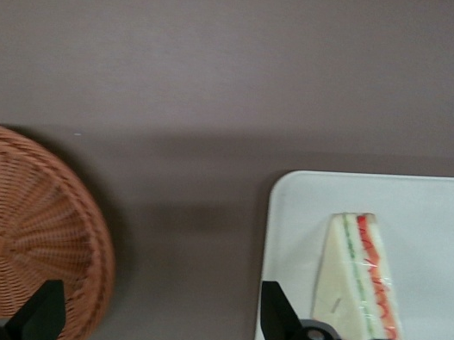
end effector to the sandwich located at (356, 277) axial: 17 cm
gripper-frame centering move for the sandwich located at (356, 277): Right 19 cm, down 8 cm
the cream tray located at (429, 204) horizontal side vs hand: Right
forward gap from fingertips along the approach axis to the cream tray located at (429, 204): 22 cm
